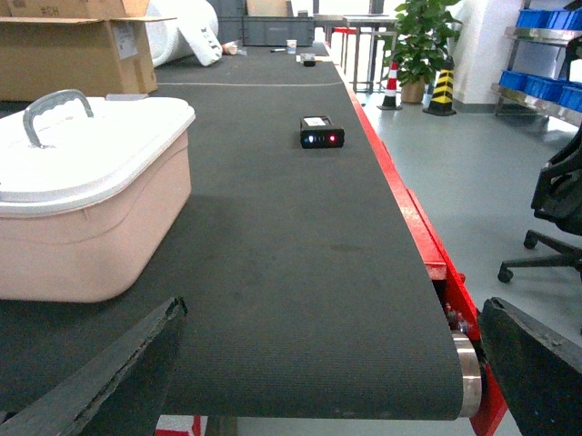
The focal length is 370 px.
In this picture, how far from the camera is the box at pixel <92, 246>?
13.5 in.
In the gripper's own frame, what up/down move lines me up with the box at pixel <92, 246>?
4.7 in down.
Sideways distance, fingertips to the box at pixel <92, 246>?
8.1 in left.
